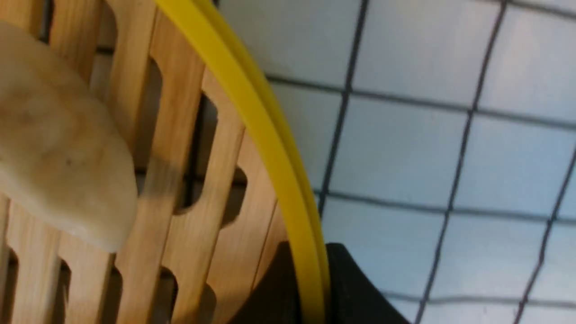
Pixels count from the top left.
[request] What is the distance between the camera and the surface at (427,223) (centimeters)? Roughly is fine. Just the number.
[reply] 15
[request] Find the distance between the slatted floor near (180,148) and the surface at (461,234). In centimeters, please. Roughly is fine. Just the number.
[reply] 11
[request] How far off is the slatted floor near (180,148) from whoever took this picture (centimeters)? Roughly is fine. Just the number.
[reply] 11
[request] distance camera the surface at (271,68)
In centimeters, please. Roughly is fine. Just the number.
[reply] 13
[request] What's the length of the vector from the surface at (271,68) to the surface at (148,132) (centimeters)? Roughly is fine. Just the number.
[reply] 4
